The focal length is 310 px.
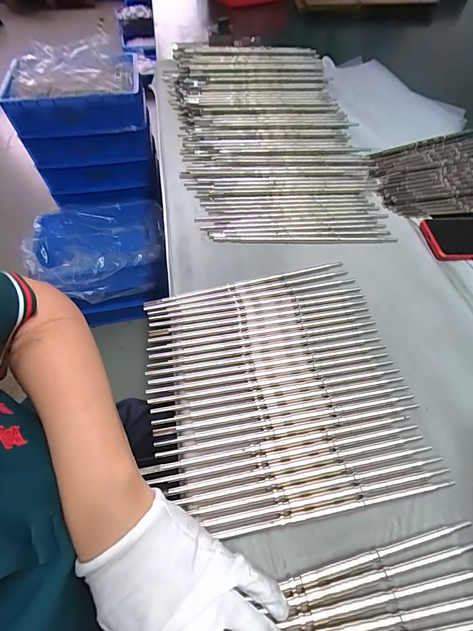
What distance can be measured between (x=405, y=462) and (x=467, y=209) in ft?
1.324

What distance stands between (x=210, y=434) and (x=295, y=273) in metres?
0.224

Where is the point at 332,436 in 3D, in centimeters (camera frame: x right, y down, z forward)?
(9.2, 11.6, 29.9)

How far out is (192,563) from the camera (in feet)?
0.709

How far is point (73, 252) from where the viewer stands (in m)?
1.101

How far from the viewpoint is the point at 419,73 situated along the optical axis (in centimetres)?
112.1

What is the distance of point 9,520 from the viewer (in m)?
0.186

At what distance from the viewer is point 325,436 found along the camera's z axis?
0.298 m

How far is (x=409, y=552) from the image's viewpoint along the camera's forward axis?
254 millimetres

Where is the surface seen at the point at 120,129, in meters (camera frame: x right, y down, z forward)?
(-0.378, -0.605, 1.008)

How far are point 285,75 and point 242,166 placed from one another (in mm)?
232

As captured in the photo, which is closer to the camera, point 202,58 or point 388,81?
point 202,58

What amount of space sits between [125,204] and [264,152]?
78.4 centimetres

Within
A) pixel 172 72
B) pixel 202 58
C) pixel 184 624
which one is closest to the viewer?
pixel 184 624

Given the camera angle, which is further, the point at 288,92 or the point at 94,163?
the point at 94,163

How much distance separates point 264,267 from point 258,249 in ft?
0.129

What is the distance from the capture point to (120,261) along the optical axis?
36.91 inches

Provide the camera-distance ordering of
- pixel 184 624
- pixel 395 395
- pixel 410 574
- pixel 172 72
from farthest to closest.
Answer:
pixel 172 72, pixel 395 395, pixel 410 574, pixel 184 624

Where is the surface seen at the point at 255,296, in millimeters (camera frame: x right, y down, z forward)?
(24, -23, 379)

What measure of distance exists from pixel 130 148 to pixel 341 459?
3.749ft

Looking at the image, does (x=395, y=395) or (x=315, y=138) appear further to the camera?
(x=315, y=138)

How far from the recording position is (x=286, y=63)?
1.866ft

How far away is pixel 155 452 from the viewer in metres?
0.286
